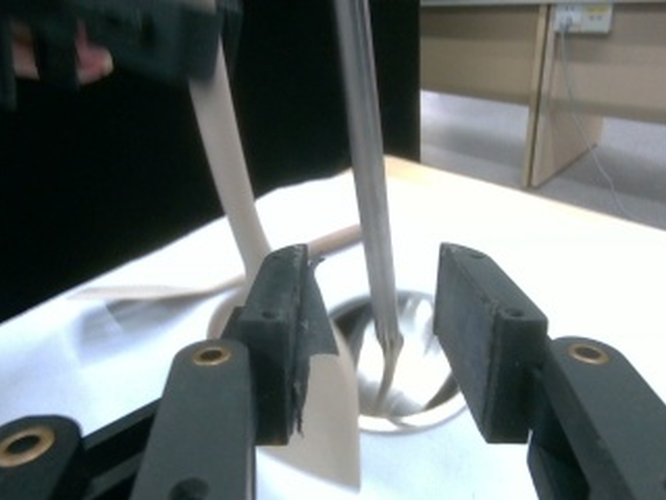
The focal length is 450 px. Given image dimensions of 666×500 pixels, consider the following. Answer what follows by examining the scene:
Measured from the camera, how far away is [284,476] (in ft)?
0.929

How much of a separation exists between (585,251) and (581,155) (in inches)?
74.53

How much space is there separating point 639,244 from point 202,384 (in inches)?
20.02

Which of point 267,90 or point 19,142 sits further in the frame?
point 267,90

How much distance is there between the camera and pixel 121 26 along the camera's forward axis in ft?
0.442

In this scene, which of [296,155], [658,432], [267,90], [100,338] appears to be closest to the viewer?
[658,432]

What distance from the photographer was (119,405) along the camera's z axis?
345 millimetres

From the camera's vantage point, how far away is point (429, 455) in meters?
0.283

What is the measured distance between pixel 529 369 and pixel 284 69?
123.9cm

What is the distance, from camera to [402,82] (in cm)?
137.9

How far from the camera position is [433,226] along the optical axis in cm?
49.9

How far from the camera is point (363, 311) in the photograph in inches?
15.32

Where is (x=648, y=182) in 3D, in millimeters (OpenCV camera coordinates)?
(1259, -270, 1795)

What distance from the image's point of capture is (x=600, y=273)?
1.307 feet

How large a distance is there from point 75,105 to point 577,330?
36.40 inches

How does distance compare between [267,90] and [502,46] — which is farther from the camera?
[502,46]

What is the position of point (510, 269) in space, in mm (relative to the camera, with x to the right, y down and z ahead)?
(165, 18, 420)
